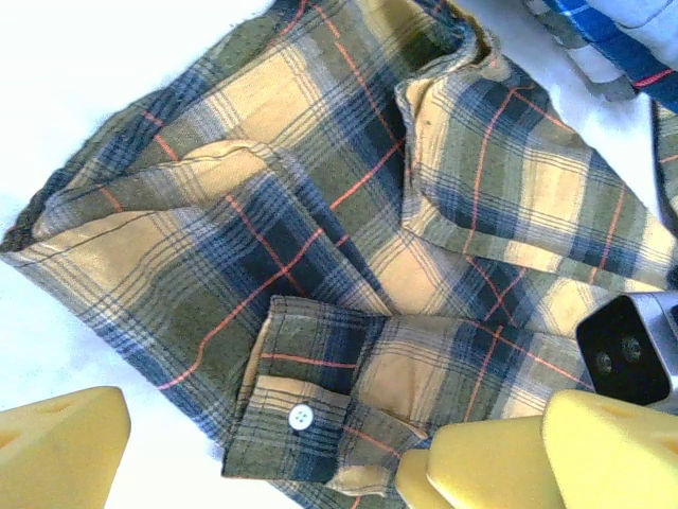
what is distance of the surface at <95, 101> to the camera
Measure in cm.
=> 17.2
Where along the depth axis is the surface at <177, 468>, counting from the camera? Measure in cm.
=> 19.9
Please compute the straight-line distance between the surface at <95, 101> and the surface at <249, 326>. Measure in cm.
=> 11.8
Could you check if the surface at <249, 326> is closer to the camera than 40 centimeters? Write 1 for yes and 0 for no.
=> 1
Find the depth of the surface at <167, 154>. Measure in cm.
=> 17.6
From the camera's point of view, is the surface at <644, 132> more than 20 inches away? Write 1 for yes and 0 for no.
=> 0
